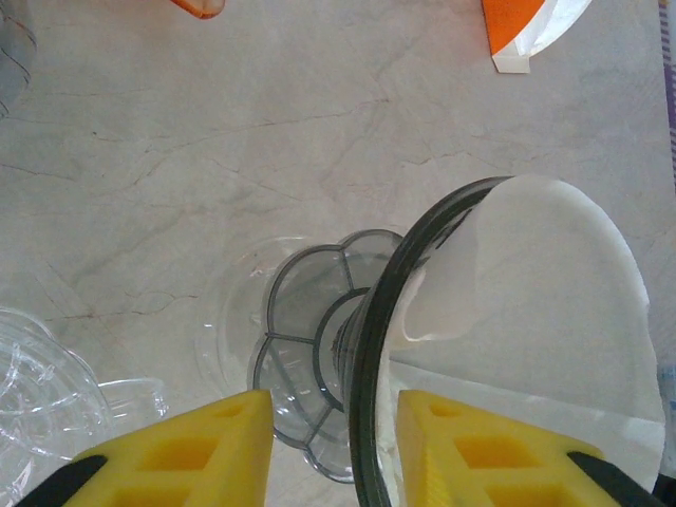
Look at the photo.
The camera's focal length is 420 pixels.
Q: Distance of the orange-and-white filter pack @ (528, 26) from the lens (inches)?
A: 13.2 in
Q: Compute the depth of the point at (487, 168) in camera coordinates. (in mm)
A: 357 mm
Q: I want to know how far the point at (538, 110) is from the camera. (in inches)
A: 15.7 in
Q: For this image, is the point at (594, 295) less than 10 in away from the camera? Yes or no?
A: yes
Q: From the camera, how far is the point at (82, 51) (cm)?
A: 20.6 cm
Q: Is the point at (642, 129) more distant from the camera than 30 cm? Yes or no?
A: yes
